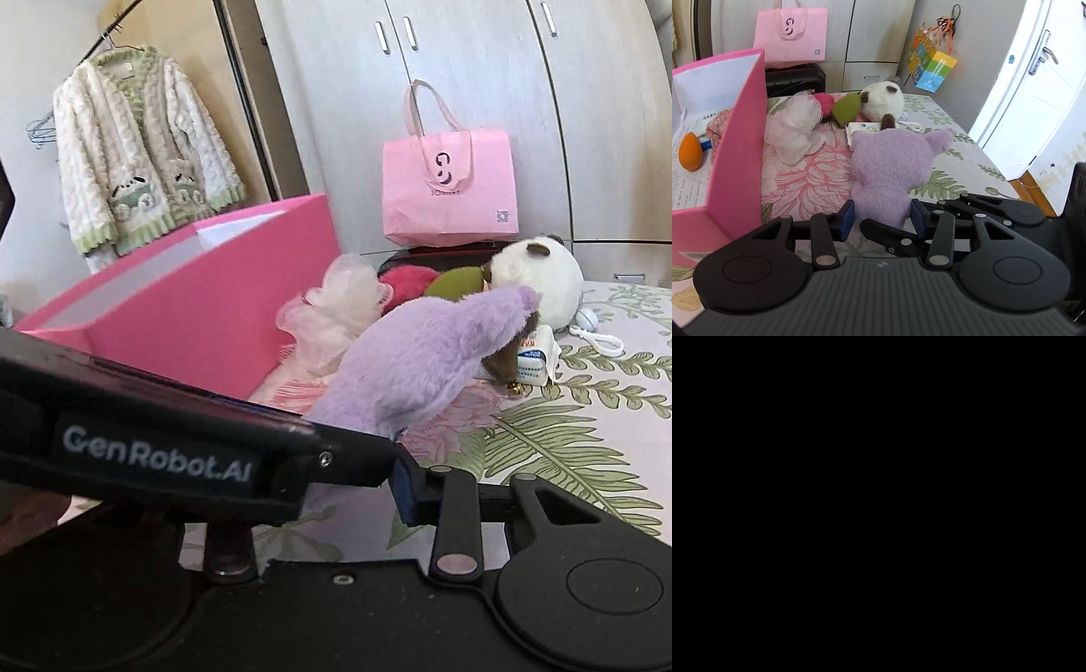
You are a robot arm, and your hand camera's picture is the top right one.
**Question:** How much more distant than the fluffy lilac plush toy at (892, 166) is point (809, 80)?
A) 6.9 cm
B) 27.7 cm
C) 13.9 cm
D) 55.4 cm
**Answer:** D

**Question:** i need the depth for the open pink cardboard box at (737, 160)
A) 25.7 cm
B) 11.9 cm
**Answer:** B

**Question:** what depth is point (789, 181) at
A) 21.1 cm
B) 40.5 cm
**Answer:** A

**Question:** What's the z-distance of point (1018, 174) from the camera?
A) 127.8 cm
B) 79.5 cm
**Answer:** A

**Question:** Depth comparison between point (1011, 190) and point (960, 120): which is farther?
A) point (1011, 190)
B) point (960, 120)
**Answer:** B

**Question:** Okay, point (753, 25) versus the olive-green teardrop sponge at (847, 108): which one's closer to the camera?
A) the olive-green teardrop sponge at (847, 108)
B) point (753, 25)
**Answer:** A

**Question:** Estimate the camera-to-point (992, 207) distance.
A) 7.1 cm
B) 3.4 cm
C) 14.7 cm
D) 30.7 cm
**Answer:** C

